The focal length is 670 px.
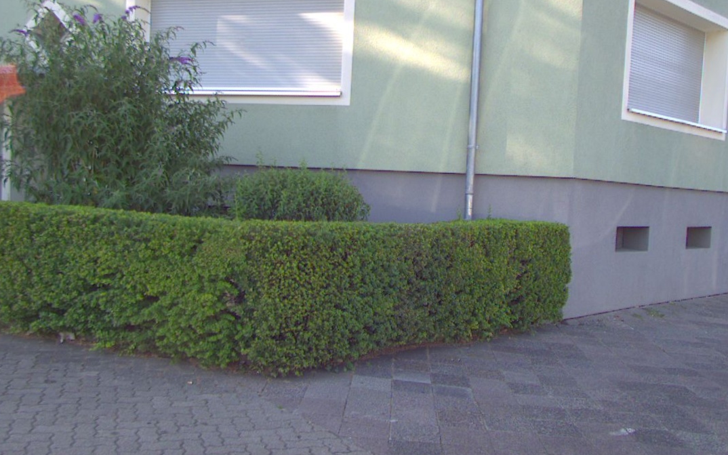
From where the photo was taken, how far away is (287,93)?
27.7 feet

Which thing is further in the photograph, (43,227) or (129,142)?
(129,142)

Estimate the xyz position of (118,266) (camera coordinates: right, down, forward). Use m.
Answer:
(-1.86, 0.29, 5.02)

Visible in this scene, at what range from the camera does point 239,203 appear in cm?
619

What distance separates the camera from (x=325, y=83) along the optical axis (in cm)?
868

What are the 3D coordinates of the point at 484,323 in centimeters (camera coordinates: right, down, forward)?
(115, 89, 649)

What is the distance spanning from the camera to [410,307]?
5680mm

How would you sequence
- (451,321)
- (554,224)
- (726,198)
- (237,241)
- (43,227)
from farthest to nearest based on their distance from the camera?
(726,198) > (554,224) > (451,321) > (43,227) > (237,241)

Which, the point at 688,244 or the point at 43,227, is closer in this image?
the point at 43,227

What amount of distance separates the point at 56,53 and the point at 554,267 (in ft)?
17.9

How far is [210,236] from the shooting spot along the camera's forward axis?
4.84 m

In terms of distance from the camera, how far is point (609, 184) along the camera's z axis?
27.2 ft

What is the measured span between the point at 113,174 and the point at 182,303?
6.42ft

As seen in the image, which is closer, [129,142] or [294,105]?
[129,142]

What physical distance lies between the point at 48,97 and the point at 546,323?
5.53m

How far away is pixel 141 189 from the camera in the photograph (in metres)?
6.03

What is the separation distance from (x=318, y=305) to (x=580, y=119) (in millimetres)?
4239

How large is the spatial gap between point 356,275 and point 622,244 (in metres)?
5.24

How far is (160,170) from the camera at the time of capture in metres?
5.71

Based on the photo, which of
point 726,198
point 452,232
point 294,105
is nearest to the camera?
point 452,232

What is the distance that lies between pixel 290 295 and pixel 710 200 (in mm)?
7893

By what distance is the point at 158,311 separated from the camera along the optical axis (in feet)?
16.2

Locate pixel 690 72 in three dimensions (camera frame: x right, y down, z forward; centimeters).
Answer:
(484, -222, 1017)
